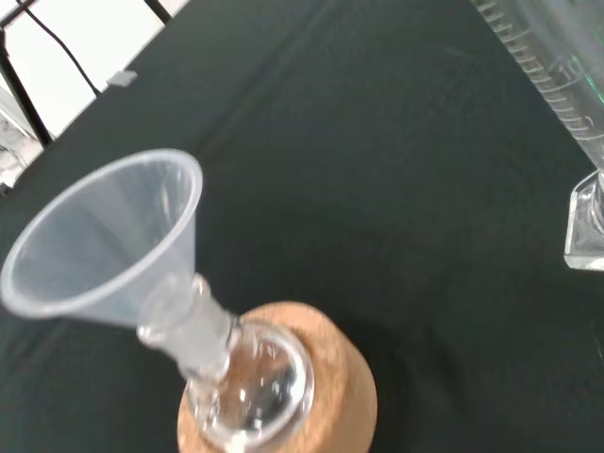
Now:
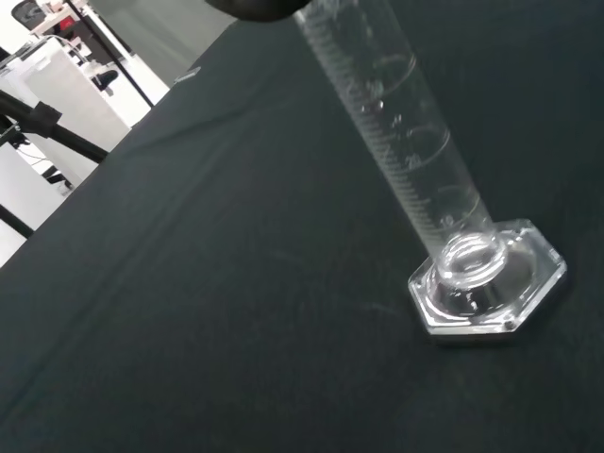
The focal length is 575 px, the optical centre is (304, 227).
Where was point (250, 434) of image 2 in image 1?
[425, 200]
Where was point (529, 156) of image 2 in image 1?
out of view
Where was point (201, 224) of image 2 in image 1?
[370, 16]
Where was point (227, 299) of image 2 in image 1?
[401, 90]
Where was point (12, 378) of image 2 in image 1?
[191, 133]
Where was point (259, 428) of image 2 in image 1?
[433, 197]
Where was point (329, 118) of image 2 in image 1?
out of view
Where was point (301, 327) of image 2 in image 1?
[478, 122]
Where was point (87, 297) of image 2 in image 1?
[254, 73]
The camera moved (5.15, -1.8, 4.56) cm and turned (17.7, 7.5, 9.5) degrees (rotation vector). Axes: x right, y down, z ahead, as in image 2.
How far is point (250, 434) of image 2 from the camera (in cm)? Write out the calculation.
Same point in image 1: (425, 200)
Lens distortion: small
With the camera's turn undone = (425, 200) rotated by (-17.7, -7.5, -9.5) degrees = (359, 365)
Disparity in x = 359 - 250 = 109 px
Pixels from centre = 359 - 304 = 55 px
Depth = (focal length * move right - pixels from centre * move ahead) / disparity = (575 * 5.15 - 55 * 4.56) / 109 = (2961.25 - 250.8) / 109 = 2710.45 / 109 = 24.9 cm
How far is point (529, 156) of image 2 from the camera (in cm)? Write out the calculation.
Same point in image 1: out of view, so can't triangulate
Estimated depth ~ 28.7 cm
